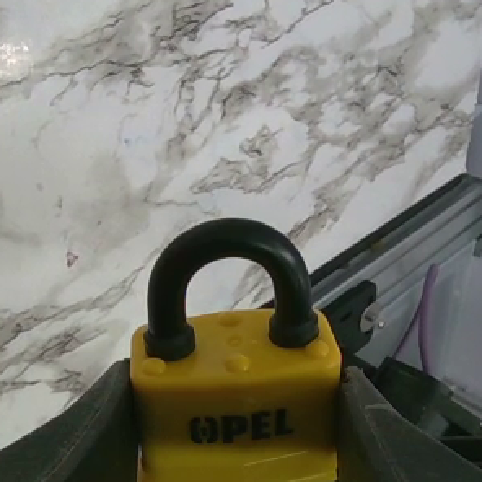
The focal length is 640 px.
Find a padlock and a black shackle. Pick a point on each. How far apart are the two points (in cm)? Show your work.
Padlock: at (235, 386), depth ≈ 12.7 cm
Black shackle: at (230, 238), depth ≈ 12.1 cm
Offset in the image plane ≈ 2.9 cm
Depth offset = 12.7 - 12.1 = 0.6 cm
Total distance = √(offset in the image plane² + depth offset²) = √(2.9² + 0.6²) = 3.0 cm
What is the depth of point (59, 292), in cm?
32.2
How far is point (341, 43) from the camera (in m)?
0.403
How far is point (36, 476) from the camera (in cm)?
8.3
